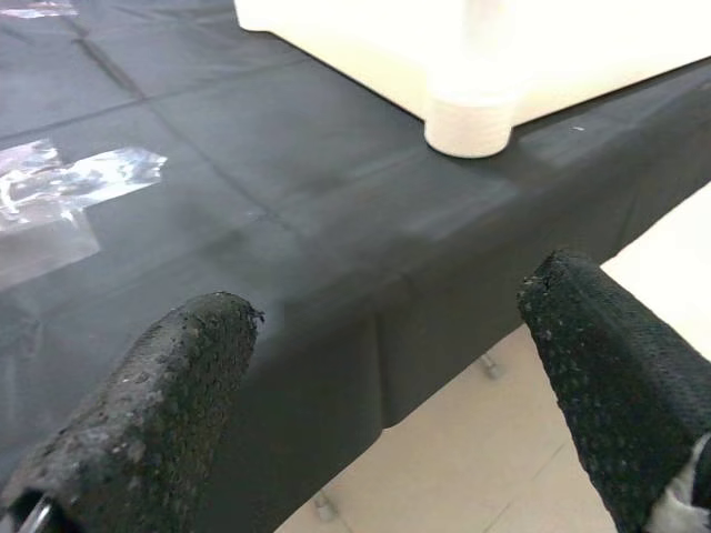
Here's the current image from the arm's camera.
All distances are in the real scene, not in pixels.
> Determine the distance from the point at (9, 187) to the point at (191, 451).
0.257 m.
> I want to know how far the point at (387, 223) is from the camera.
0.225 m.
> Can you see whether the point at (37, 335) or the point at (191, 451) is farther from the camera?
The point at (37, 335).
> Estimate depth: the point at (352, 221).
0.225 m.
> Find the distance between the point at (52, 242) and the camera.
0.216 m.
> Say how far the point at (387, 223) is from the point at (37, 335).
0.159 m.
